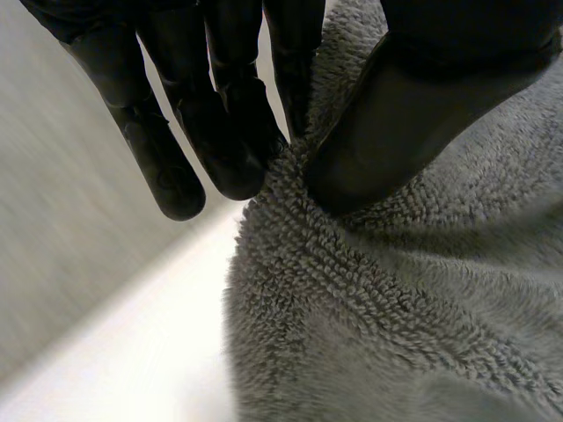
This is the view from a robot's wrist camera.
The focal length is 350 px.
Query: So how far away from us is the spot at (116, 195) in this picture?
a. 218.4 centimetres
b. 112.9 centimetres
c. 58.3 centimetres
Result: c. 58.3 centimetres
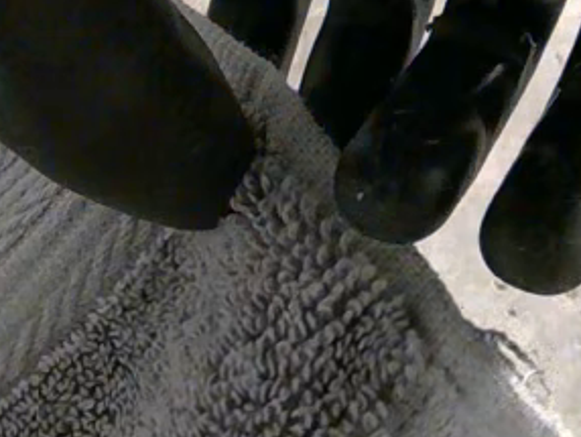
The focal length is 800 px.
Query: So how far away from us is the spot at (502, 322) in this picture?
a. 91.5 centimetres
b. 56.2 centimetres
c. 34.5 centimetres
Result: b. 56.2 centimetres
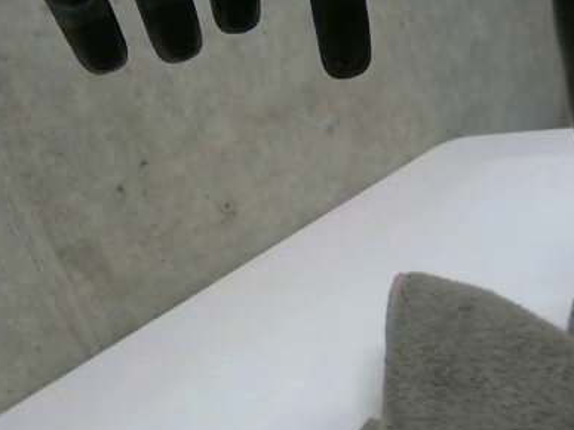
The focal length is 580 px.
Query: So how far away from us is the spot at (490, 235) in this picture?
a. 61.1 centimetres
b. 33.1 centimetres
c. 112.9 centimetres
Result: a. 61.1 centimetres
